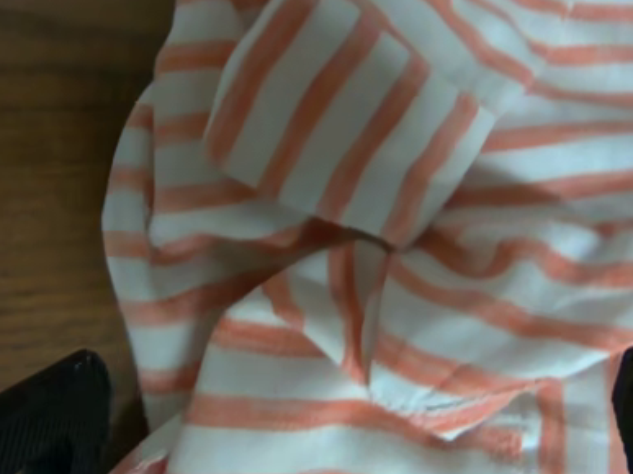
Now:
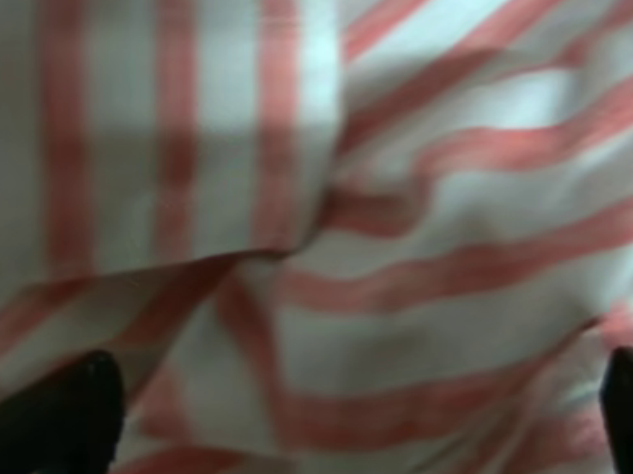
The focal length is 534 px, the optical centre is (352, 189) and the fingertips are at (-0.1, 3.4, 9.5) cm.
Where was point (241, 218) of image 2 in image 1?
[380, 216]
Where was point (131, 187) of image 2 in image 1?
[324, 164]
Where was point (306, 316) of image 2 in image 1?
[405, 292]
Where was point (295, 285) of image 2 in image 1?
[398, 271]
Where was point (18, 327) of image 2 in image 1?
[199, 201]
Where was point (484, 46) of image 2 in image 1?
[555, 193]
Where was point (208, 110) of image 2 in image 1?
[392, 146]
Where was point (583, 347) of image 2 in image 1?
[527, 398]
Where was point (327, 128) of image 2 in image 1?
[448, 191]
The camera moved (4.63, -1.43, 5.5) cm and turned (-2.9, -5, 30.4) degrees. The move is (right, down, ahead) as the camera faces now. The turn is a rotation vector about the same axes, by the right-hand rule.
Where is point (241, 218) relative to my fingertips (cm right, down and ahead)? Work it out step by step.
Match in image 1: (380, 216)
Lens distortion: small
Without the rotation = (380, 216) rotated by (2.9, 5, -30.4) degrees = (428, 160)
Disparity in x = 428 − 241 = 187 px
Pixels from centre = 428 − 352 = 76 px
Depth = (focal length × move right − pixels from centre × move ahead) / disparity = (534 × 4.63 − 76 × 5.5) / 187 = (2472.42 − 418) / 187 = 2054.42 / 187 = 11.0 cm
Right of the camera = (x − centre x) × depth / focal length = (241 − 352) × 11.0 / 534 = -2.3 cm
Down from the camera = (y − centre y) × depth / focal length = (218 − 189) × 11.0 / 534 = 0.6 cm
From the fingertips = (right, down, depth) − fingertips = (-2.3, 0.6, 11.0) − (-0.1, 3.4, 9.5) = (-2.2, -2.8, 1.5) cm
Between the fingers? no
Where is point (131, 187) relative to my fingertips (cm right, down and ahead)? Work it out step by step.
Match in image 1: (324, 164)
Lens distortion: small
Without the rotation = (324, 164) rotated by (2.9, 5, -30.4) degrees = (353, 144)
Disparity in x = 353 − 131 = 222 px
Pixels from centre = 353 − 352 = 1 px
Depth = (focal length × move right − pixels from centre × move ahead) / disparity = (534 × 4.63 − 1 × 5.5) / 222 = (2472.42 − 5.5) / 222 = 2466.92 / 222 = 11.1 cm
Right of the camera = (x − centre x) × depth / focal length = (131 − 352) × 11.1 / 534 = -4.6 cm
Down from the camera = (y − centre y) × depth / focal length = (187 − 189) × 11.1 / 534 = 0.0 cm
From the fingertips = (right, down, depth) − fingertips = (-4.6, 0.0, 11.1) − (-0.1, 3.4, 9.5) = (-4.5, -3.4, 1.6) cm
Between the fingers? no
